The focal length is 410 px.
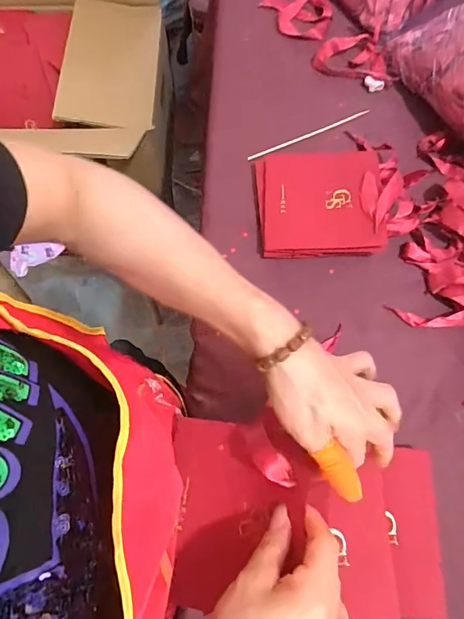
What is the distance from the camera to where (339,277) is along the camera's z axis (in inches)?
19.76

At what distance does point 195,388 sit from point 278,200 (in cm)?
24.8

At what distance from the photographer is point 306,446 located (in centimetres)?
26.7

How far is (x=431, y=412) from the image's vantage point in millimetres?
437

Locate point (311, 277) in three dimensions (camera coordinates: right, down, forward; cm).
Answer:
(9.7, -3.9, 50.4)

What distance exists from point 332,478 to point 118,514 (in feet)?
0.51

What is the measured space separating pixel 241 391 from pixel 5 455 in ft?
1.00

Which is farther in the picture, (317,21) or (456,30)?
(317,21)

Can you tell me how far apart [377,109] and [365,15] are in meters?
0.17

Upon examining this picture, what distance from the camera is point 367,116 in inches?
23.75

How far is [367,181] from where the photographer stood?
1.650ft

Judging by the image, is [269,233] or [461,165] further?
[461,165]

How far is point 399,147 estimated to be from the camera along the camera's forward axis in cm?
59.8

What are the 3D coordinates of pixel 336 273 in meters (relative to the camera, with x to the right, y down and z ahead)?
(0.127, -0.044, 0.504)

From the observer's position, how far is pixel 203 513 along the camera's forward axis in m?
0.34

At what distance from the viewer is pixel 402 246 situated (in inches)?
20.14

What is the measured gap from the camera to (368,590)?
0.34 meters

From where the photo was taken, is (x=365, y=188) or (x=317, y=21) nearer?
(x=365, y=188)

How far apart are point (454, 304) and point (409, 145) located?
0.26 metres

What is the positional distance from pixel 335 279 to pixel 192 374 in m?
0.21

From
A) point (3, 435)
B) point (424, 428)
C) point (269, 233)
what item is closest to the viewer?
point (3, 435)

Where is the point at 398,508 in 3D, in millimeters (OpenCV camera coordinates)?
(158, 189, 392)

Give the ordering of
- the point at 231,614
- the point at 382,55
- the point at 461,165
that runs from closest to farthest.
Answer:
1. the point at 231,614
2. the point at 461,165
3. the point at 382,55
